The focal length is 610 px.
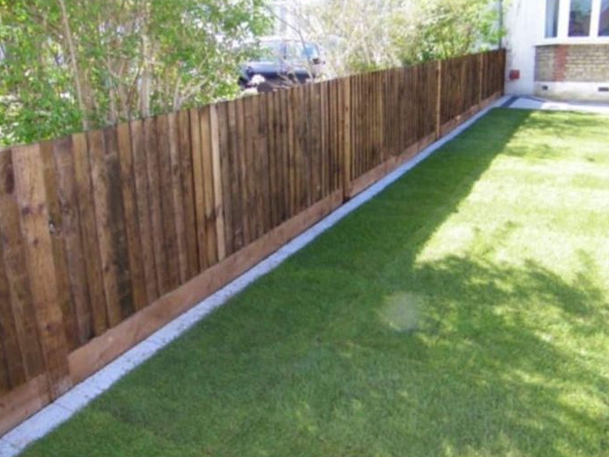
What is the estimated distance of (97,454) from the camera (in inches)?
106

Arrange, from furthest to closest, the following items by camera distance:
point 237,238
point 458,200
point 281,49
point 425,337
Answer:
point 281,49 → point 458,200 → point 237,238 → point 425,337

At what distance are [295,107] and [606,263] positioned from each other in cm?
278

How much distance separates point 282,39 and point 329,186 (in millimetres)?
4057

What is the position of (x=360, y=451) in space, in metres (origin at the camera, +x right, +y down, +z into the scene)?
(0.25, 0.98, 2.70)

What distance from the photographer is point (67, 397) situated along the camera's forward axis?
3.15 m

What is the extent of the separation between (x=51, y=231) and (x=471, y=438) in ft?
7.25

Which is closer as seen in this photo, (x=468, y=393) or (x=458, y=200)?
(x=468, y=393)

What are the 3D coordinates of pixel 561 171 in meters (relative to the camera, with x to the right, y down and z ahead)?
(3.20, -0.70, 7.60)

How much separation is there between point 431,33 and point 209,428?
10.4 meters

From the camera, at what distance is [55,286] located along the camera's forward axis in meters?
3.04

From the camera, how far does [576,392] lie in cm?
309

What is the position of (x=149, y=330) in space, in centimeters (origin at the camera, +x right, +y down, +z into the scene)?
(-94, 62, 374)

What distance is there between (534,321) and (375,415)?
4.75ft

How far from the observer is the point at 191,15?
467 cm

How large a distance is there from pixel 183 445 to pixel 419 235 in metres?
3.18

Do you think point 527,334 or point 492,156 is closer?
point 527,334

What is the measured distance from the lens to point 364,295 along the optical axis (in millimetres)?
4228

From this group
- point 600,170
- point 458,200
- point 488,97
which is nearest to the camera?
point 458,200

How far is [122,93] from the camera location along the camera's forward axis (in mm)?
4651

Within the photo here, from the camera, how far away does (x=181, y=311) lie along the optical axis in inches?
158

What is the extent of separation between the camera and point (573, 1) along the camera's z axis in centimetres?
1511

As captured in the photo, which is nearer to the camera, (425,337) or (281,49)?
(425,337)
